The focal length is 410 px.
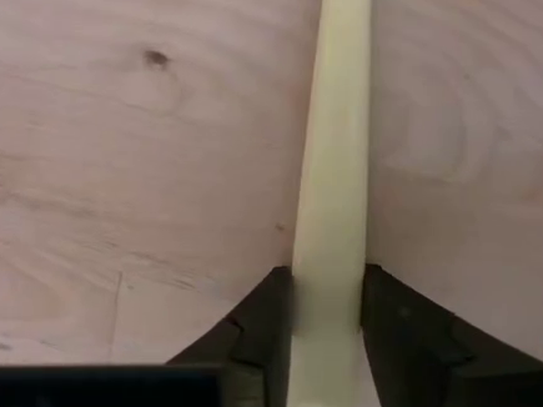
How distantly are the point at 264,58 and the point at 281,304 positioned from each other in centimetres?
5.6

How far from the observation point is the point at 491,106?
0.293 feet

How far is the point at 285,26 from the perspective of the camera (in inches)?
3.61

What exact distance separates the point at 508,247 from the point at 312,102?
0.196 feet

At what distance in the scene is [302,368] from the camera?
0.101 m

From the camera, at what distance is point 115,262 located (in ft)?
0.370

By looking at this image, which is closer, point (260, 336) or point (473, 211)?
point (260, 336)

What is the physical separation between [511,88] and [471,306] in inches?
2.13

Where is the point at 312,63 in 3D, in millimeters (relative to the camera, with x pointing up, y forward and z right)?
(32, 93, 10)

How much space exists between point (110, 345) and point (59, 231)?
37 millimetres

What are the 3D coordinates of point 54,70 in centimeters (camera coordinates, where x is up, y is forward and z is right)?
(3.3, 10.2, -5.4)

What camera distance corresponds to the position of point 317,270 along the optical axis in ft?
0.313

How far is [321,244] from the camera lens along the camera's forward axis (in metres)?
0.094

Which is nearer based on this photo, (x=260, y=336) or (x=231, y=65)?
(x=260, y=336)

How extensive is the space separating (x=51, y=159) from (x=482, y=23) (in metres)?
0.110

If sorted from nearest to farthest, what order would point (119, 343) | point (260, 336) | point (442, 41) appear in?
1. point (260, 336)
2. point (442, 41)
3. point (119, 343)

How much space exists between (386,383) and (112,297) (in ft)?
0.256

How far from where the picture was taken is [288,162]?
9.9cm

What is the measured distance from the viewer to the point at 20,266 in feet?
0.386

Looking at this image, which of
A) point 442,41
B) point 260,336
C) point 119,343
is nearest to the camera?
point 260,336

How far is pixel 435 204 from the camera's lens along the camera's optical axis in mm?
96

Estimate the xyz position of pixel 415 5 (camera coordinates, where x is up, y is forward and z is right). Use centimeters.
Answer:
(4.3, 8.6, 3.1)
